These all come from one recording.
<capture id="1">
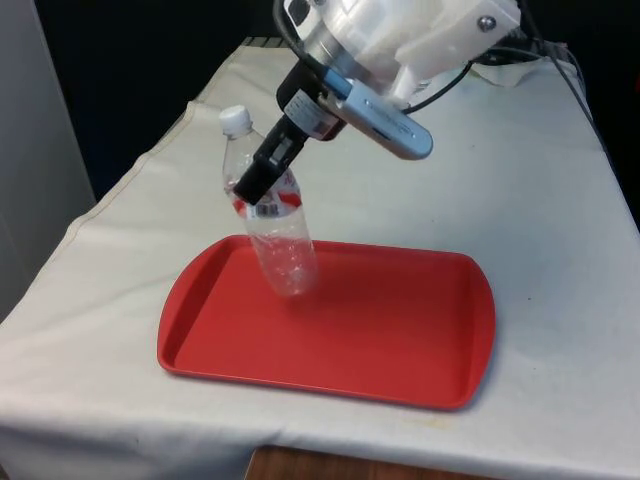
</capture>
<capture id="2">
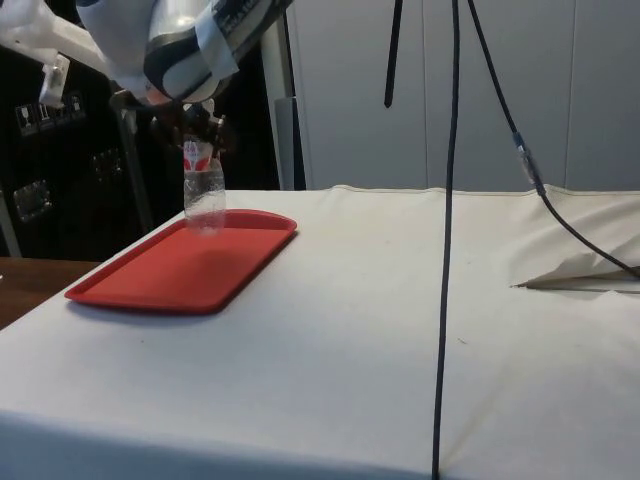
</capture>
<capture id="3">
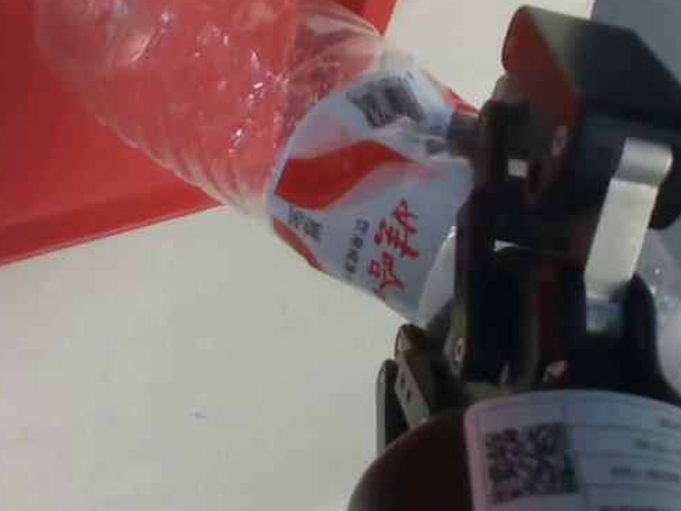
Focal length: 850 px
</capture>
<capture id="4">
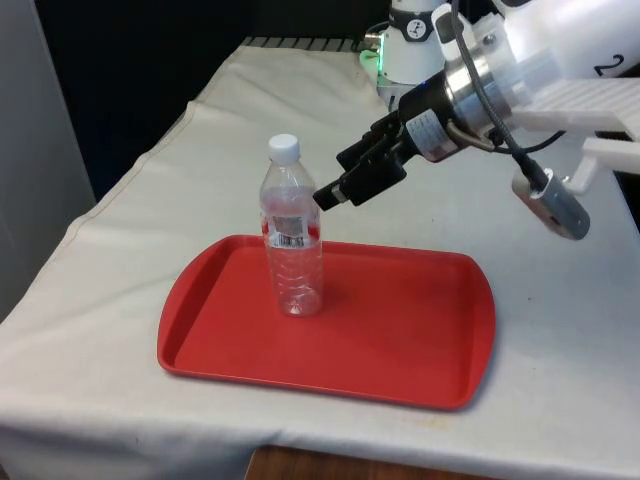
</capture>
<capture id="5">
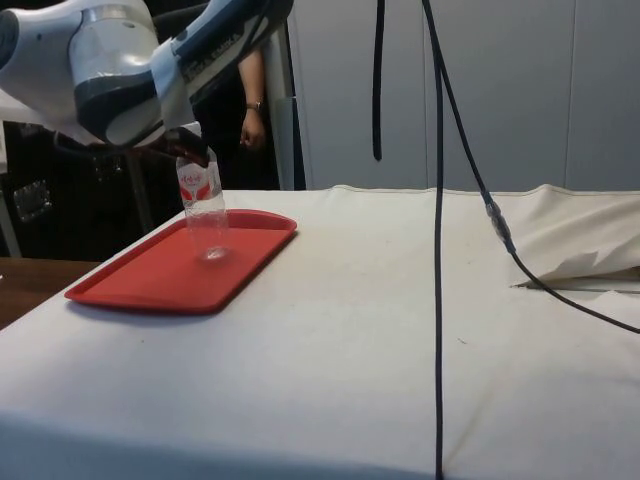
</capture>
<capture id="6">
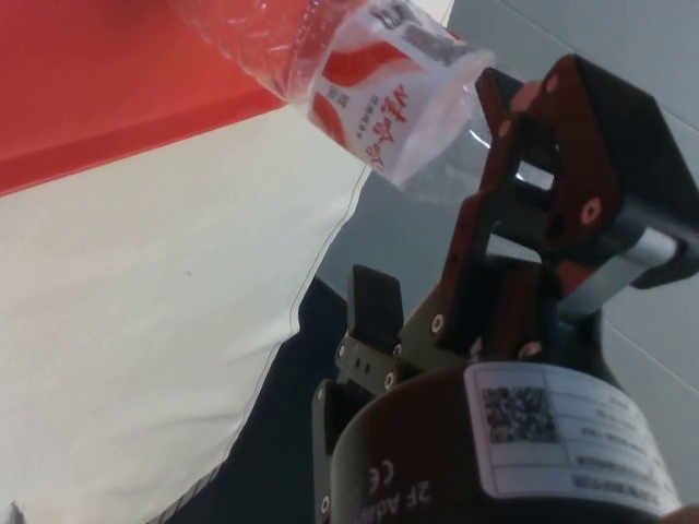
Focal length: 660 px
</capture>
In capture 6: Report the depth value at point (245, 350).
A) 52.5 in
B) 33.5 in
B
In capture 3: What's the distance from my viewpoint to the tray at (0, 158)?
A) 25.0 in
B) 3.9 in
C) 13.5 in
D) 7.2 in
C
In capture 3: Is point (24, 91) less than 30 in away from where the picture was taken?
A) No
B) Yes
B
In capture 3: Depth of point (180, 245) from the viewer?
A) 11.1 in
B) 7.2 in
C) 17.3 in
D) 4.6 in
C
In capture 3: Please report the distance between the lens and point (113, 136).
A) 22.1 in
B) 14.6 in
B
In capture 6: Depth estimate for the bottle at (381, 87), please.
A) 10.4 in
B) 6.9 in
A
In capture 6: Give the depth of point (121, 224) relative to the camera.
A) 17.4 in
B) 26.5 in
A
